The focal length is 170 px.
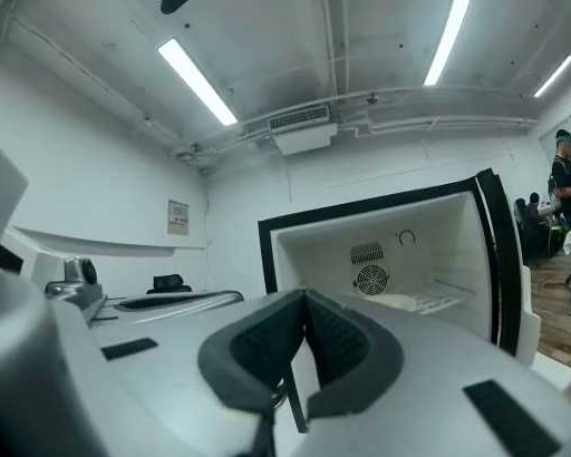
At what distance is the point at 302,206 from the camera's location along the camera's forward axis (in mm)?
2630

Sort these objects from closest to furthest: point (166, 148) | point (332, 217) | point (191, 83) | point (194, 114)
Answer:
point (332, 217)
point (191, 83)
point (194, 114)
point (166, 148)

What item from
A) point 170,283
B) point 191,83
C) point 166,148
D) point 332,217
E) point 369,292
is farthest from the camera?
point 166,148

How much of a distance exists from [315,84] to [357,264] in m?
2.509

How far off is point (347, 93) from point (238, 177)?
7.648 feet

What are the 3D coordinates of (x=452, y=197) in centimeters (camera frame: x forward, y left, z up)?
(20.0, -27.9, 4.5)

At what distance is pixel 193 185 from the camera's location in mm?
2860

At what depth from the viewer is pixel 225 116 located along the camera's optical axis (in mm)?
1614

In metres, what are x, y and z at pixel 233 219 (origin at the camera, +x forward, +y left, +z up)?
(2.907, 0.907, 0.156)

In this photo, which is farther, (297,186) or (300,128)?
(297,186)

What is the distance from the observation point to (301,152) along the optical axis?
2.723 meters

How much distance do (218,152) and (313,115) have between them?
65.00 inches

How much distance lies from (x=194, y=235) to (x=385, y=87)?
4.091 metres

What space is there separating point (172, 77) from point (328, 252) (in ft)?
8.101

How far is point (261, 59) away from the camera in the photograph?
1.418 m

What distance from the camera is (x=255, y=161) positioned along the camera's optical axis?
9.562 ft

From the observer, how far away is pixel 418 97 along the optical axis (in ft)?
5.798

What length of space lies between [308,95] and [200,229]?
285.5 cm

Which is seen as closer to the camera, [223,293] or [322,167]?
[223,293]

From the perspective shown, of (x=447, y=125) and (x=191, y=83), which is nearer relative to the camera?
(x=191, y=83)

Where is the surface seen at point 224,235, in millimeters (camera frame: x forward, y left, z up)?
(2922, 1068, -137)

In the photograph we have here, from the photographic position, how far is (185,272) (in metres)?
2.530

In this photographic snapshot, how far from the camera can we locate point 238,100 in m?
1.997
